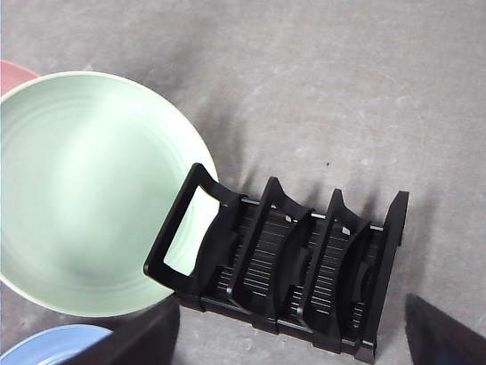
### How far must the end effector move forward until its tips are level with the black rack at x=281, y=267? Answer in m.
Around 0.201 m to go.

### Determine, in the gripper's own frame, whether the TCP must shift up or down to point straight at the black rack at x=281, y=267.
In the gripper's own frame, the vertical direction toward the black rack at x=281, y=267 is down.

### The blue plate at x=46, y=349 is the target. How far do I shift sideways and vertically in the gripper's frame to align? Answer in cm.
To line the gripper up with the blue plate at x=46, y=349 in its own frame, it should move 22.4 cm left and 17.7 cm down.

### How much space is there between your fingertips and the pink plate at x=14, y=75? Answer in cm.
The fingertips are 40.6 cm from the pink plate at x=14, y=75.

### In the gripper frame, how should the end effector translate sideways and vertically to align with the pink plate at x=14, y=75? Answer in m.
The sideways and vertical offset from the gripper's axis to the pink plate at x=14, y=75 is 0.265 m left and 0.056 m up.

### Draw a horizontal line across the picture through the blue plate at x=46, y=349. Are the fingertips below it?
No.

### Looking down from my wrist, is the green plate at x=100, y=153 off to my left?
Yes.

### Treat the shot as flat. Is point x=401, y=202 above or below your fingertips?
In the shot, point x=401, y=202 is above the fingertips.

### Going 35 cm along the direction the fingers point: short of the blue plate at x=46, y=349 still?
No.

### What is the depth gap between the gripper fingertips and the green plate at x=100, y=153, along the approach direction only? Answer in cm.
It's 24.1 cm.

